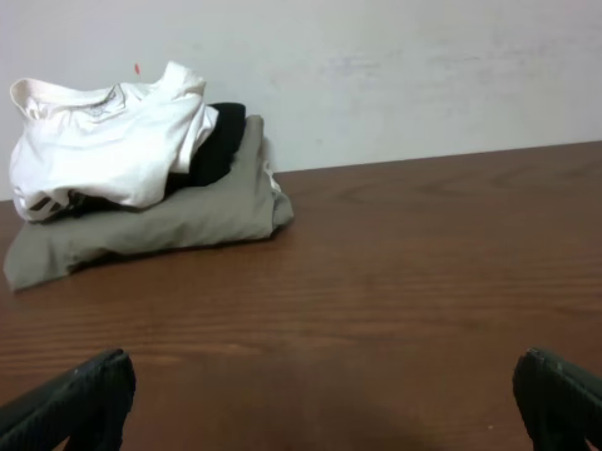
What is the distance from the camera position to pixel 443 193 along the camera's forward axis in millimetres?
511

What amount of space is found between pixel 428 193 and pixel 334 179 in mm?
137

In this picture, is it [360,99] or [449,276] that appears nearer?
[449,276]

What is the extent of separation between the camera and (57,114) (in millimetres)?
416

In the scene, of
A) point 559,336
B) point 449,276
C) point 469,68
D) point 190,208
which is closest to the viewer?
point 559,336

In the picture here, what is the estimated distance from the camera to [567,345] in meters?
0.290

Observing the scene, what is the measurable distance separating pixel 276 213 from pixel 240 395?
21.6 cm

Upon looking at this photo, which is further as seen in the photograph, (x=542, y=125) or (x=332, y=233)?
(x=542, y=125)

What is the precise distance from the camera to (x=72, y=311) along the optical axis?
0.399 m

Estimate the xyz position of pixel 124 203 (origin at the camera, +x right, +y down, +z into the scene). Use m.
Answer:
(-0.169, -0.021, 0.403)

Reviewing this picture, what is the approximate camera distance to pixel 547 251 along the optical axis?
387 mm

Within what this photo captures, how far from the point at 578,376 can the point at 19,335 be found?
1.433ft

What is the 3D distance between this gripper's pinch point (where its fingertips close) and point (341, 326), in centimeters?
25.0

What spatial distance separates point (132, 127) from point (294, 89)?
238mm

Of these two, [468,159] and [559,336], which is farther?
[468,159]

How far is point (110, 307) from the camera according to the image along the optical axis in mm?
395

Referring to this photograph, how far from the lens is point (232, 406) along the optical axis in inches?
11.25

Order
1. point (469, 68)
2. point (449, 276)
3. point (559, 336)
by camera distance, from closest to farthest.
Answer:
point (559, 336), point (449, 276), point (469, 68)

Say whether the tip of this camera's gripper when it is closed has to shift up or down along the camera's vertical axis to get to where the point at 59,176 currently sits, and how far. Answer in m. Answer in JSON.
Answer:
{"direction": "up", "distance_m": 0.080}

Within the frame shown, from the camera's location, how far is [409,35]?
1.737ft

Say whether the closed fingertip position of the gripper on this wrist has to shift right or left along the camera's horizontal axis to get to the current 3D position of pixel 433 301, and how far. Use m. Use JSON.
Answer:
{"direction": "right", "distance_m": 0.111}

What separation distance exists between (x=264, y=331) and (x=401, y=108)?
1.276ft

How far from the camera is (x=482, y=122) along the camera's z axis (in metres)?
0.584

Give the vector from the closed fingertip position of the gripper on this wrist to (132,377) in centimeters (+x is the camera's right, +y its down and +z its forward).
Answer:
(-4.6, 0.3, 0.5)

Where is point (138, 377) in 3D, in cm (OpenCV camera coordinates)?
(-12.4, 11.7, 31.9)

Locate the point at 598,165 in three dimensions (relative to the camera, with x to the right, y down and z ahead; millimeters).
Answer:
(409, -82, 530)

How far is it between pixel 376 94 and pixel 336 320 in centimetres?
35.5
